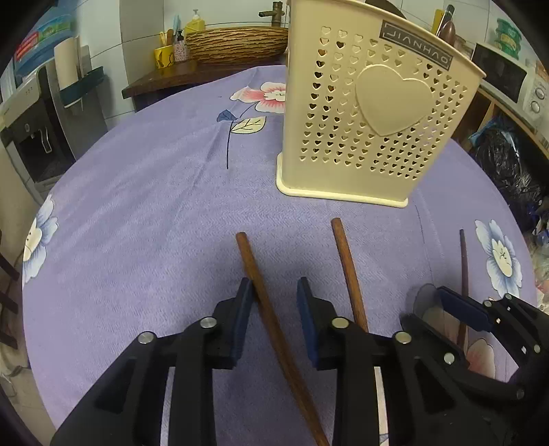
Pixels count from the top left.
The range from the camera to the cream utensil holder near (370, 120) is 4 inches.
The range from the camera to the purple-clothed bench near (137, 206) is 6 inches.
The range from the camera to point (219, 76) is 20 inches.
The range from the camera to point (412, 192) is 8 inches.
